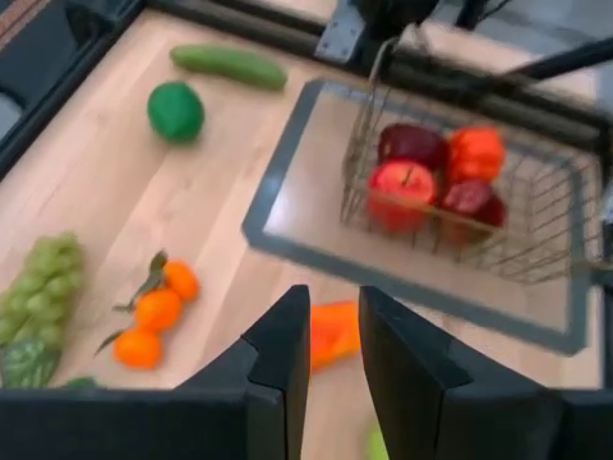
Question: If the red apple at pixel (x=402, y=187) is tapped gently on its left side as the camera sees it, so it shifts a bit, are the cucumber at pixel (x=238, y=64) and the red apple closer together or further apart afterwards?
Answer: further apart

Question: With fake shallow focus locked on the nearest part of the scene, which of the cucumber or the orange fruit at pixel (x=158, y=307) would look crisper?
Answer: the orange fruit

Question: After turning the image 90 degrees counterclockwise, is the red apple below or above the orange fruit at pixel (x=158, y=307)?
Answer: above

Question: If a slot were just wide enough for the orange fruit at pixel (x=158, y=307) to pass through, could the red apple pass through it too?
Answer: no

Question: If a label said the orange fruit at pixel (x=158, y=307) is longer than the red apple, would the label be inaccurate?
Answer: yes

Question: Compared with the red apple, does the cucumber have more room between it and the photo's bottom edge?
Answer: yes

